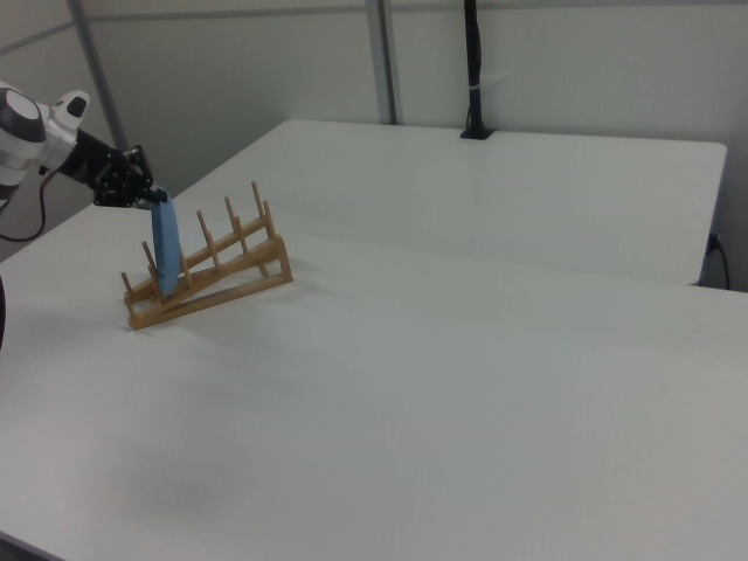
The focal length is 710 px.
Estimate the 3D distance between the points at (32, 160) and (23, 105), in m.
0.08
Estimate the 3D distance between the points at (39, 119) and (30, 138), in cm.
3.6
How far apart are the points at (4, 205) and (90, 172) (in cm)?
14.9
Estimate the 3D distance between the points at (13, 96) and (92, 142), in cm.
15.0
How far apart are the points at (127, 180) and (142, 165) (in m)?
0.04
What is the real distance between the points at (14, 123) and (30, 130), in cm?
2.2
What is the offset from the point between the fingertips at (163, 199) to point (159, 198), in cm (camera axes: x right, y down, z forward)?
-0.1, 0.0, -1.7
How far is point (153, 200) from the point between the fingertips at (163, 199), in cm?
2.1
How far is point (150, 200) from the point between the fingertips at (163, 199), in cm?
2.5
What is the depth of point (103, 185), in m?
1.15
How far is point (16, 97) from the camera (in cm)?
98.1
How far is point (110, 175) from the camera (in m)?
1.15
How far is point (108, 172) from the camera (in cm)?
114.7
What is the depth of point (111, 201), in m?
1.19
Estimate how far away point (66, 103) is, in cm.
107.7
